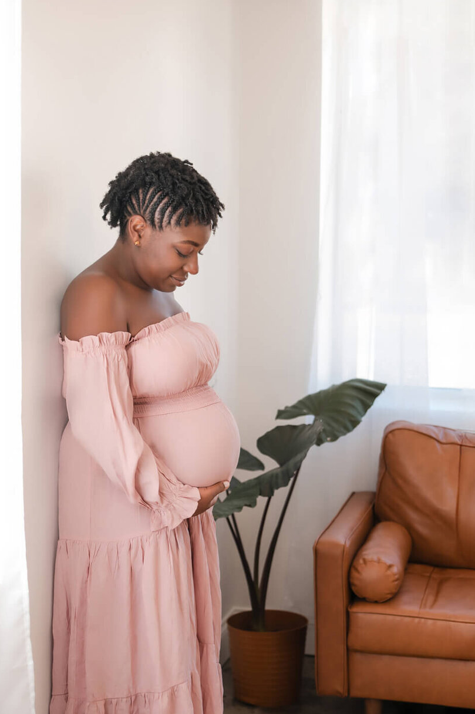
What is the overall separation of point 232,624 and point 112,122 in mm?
1645

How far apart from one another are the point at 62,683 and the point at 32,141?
1113 mm

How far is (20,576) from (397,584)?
128 cm

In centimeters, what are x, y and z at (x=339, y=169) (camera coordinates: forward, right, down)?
(313, 35, -65)

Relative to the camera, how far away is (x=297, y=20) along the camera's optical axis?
128 inches

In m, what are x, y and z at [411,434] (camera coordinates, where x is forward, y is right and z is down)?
(2.93, 0.58, 0.26)

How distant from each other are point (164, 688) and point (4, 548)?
1.82ft

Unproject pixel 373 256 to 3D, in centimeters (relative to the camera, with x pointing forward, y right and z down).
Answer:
(311, 47, -35)

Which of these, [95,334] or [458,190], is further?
[458,190]

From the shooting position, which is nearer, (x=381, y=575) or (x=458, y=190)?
(x=381, y=575)

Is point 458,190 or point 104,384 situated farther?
point 458,190

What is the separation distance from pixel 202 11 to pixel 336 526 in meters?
1.69

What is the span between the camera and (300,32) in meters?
3.24

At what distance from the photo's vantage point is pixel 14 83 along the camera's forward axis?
1443 mm

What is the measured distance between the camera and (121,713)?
1.75 metres

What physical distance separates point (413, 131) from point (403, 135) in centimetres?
4

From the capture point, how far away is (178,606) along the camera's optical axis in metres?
1.81

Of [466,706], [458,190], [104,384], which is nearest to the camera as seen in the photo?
[104,384]

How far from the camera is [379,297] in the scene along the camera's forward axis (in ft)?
10.2

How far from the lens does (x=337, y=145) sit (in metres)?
3.14

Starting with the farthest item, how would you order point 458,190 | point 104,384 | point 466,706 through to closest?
point 458,190 → point 466,706 → point 104,384

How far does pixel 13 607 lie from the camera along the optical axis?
4.75 feet

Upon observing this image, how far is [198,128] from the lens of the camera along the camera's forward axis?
2848 mm
